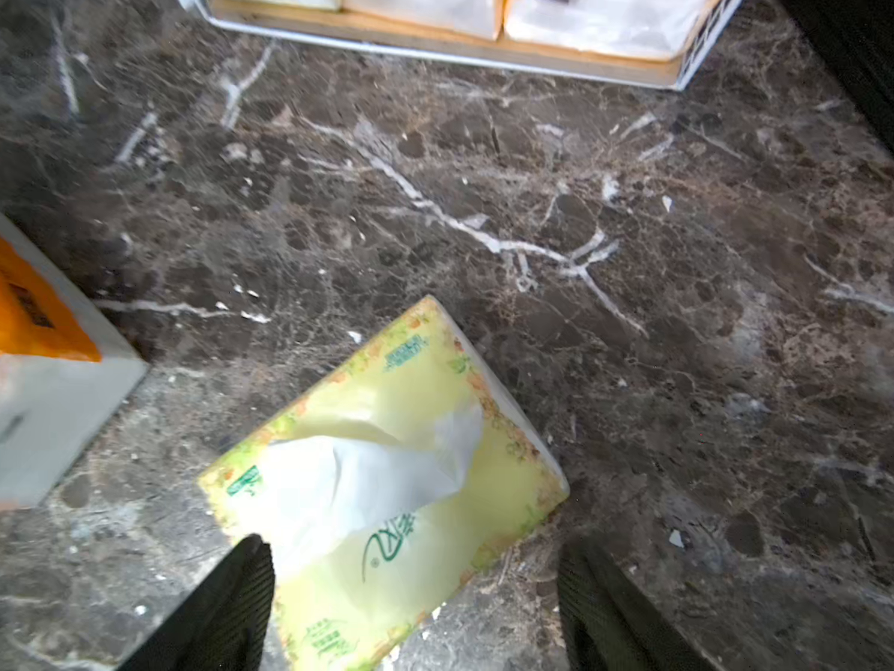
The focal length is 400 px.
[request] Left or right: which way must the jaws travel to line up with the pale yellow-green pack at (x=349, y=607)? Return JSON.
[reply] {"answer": "left"}
